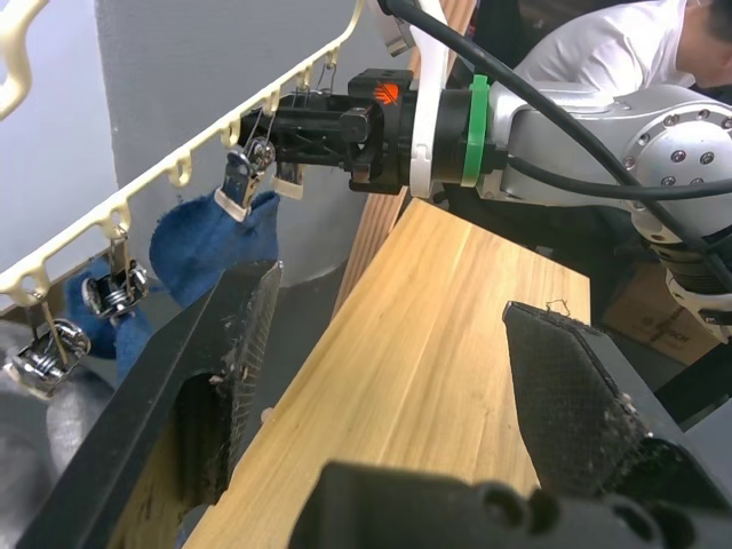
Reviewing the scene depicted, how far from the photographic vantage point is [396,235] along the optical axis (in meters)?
0.605

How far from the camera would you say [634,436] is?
6.1 centimetres

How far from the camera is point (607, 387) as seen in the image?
6.8 centimetres

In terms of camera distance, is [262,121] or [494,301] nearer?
[262,121]

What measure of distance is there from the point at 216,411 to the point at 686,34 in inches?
45.11

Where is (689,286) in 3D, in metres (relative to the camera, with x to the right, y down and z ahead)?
(0.175, 0.006, 0.243)

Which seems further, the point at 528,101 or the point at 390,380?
the point at 390,380

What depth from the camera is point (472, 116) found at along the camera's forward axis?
20.9 cm

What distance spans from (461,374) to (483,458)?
3.25 inches

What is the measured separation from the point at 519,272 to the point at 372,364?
0.243m

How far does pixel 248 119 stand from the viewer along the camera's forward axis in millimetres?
213

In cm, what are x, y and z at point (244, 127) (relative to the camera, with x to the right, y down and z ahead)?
(-5.9, -7.0, 21.4)

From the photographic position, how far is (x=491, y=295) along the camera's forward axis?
20.44 inches

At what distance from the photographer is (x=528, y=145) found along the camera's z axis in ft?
0.705

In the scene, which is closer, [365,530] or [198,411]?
[365,530]

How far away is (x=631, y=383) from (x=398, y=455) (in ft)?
1.055

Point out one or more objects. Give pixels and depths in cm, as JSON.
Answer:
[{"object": "white sleeve", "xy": [618, 47], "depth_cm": 88.0}]

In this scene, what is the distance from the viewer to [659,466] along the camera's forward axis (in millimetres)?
60
